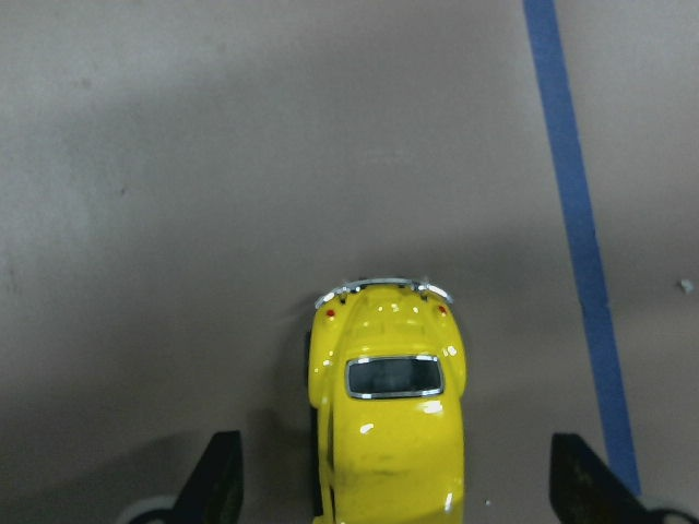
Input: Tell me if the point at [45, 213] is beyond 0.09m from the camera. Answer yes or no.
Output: Yes
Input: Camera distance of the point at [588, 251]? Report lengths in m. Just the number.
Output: 0.170
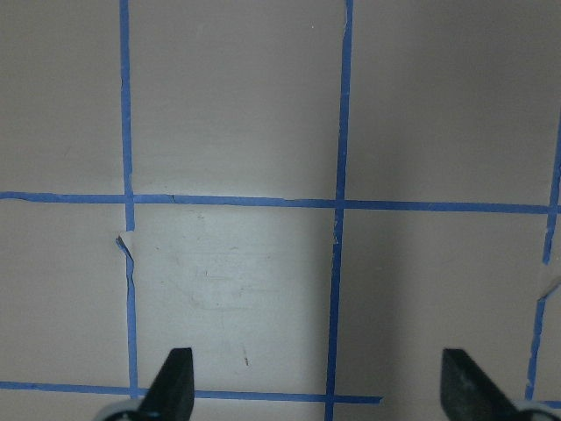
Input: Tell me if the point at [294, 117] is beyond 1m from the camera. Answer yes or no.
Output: No
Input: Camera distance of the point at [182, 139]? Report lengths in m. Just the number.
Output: 0.457
